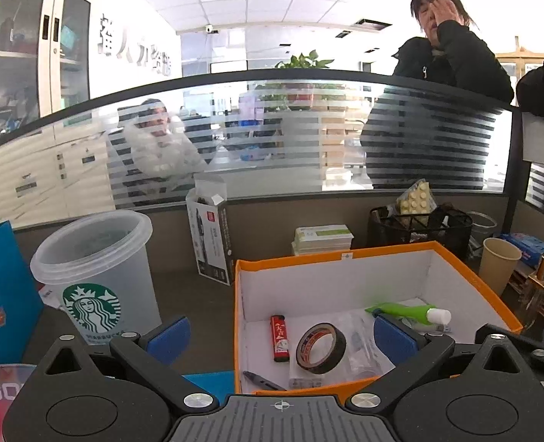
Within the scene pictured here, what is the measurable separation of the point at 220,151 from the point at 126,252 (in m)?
0.263

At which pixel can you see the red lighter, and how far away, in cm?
(280,338), 34.3 cm

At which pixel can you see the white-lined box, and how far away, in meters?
(374, 251), 0.362 meters

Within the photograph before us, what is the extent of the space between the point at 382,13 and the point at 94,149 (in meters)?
4.617

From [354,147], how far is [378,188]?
0.093 meters

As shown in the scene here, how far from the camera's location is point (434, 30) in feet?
1.947

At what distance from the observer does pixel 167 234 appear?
0.506m

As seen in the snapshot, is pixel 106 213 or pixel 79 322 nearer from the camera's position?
pixel 79 322

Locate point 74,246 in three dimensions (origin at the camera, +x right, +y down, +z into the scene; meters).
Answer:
(-0.267, 0.027, 0.319)

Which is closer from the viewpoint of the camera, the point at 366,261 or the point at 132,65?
the point at 366,261

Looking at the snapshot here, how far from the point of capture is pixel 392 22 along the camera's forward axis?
3.590 m

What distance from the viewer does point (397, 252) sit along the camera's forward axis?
0.366 metres

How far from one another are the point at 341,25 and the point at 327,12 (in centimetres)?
62.7

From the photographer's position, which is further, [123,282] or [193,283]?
[193,283]

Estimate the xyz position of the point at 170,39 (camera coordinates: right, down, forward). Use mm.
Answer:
(-1532, -2769, 3492)

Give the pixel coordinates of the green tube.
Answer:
(405,313)

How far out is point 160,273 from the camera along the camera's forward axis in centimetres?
52.8

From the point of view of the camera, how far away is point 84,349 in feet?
0.235

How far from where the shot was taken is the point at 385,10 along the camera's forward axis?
318.2 cm

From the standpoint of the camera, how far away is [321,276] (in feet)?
1.198
